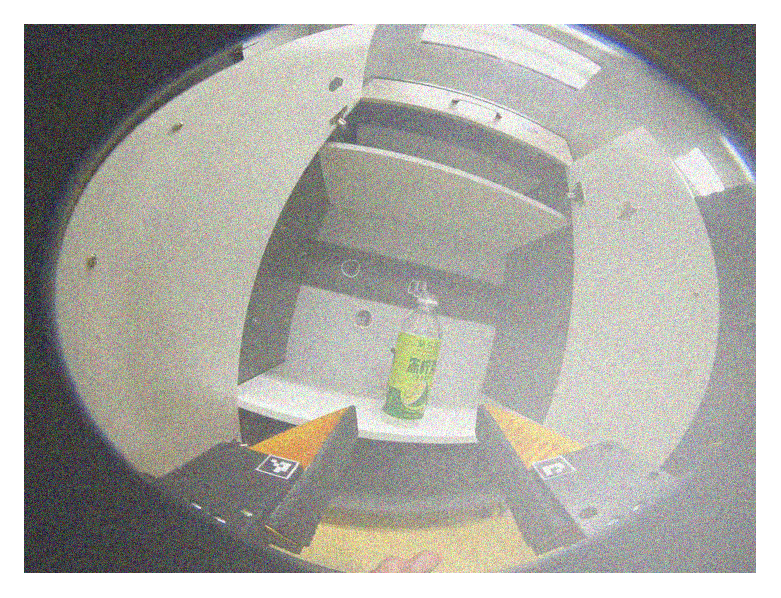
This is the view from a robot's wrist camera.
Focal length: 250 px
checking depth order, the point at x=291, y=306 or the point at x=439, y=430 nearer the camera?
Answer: Closer: the point at x=439, y=430
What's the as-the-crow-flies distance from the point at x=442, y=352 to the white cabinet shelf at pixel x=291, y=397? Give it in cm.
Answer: About 34.9 centimetres.
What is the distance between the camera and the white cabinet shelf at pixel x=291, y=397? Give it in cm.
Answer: It's about 31.6 centimetres away.
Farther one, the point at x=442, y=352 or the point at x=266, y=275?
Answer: the point at x=442, y=352
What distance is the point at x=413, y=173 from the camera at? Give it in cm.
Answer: Around 36.6 centimetres.
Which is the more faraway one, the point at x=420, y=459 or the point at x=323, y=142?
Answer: The point at x=420, y=459 sits farther back.
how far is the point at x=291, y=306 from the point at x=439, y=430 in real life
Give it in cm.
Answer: The distance is about 37.8 centimetres.
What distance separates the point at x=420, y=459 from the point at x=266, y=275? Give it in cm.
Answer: That's roughly 53.3 centimetres.
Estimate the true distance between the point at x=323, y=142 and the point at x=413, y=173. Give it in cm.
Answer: 16.5 centimetres or so.
